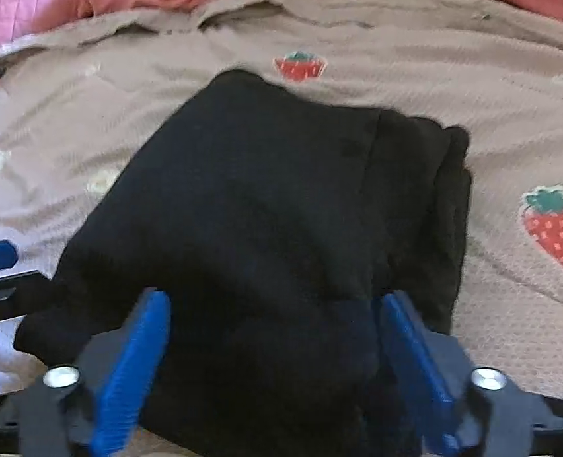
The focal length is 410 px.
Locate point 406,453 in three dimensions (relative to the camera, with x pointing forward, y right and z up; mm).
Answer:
(131, 47, -86)

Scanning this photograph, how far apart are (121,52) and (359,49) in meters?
0.345

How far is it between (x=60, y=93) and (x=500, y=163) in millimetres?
511

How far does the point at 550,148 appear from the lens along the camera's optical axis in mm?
260

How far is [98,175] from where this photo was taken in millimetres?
324

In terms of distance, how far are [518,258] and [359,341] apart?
0.132m

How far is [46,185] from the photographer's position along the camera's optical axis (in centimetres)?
32.7

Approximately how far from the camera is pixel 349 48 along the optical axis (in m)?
0.407

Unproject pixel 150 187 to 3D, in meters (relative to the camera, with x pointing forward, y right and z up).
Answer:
(0.202, -0.068, 0.021)

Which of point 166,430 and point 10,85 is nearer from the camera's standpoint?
point 166,430

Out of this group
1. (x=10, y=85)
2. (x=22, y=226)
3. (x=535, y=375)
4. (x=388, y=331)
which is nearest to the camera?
(x=388, y=331)

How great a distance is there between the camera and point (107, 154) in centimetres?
34.3

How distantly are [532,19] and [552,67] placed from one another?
0.064 m

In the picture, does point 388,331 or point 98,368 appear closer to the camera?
point 98,368

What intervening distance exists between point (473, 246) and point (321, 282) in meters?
0.120

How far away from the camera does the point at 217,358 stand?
147 mm

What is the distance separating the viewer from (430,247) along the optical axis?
0.607ft

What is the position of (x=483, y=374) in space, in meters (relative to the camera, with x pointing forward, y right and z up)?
(0.072, 0.041, -0.031)

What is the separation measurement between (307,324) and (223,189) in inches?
3.15

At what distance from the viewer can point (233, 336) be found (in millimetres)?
147

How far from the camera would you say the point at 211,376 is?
0.483ft

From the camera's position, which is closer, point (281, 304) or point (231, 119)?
point (281, 304)

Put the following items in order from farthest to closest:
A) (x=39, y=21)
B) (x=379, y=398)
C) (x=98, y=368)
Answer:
1. (x=39, y=21)
2. (x=379, y=398)
3. (x=98, y=368)
